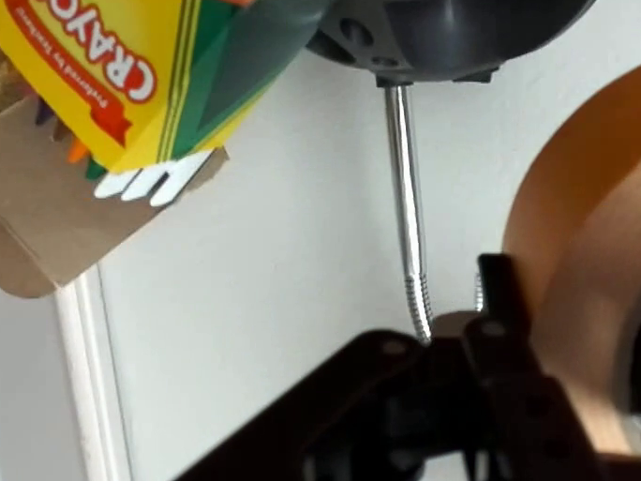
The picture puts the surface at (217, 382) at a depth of 52.4 centimeters.
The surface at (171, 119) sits 23.0 centimeters from the camera.
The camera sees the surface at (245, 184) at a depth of 46.2 centimeters.
